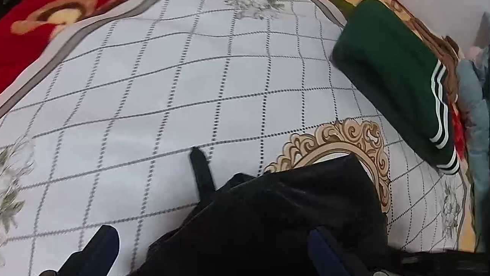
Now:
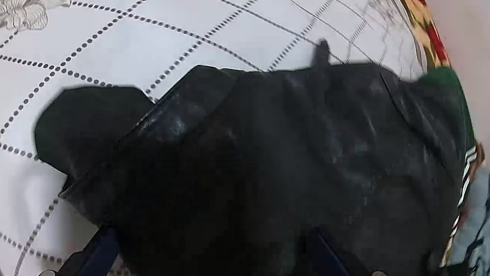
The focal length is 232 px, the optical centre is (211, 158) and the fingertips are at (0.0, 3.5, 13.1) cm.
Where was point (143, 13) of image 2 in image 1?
[44, 228]
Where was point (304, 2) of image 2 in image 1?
[149, 104]
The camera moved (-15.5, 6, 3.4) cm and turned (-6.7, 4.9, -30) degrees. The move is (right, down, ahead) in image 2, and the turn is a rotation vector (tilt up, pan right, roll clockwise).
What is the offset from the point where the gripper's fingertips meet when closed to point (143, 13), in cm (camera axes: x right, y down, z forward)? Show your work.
Same point in image 1: (44, 228)
Lens distortion: too large to triangulate
Depth ≈ 14.6 cm
Right of the camera ≈ -5.2 cm
Down from the camera ≈ -11.0 cm
Offset = (right, down, depth) − fingertips = (-5.2, -11.0, 14.6) − (0.0, 3.5, 13.1) = (-5.2, -14.5, 1.5) cm
Between the fingers? no
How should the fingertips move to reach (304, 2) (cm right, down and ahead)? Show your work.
Same point in image 1: (149, 104)
Lens distortion: too large to triangulate
Depth ≈ 21.3 cm
Right of the camera ≈ 11.0 cm
Down from the camera ≈ -18.5 cm
Offset = (right, down, depth) − fingertips = (11.0, -18.5, 21.3) − (0.0, 3.5, 13.1) = (11.0, -22.0, 8.2) cm
Between the fingers? no
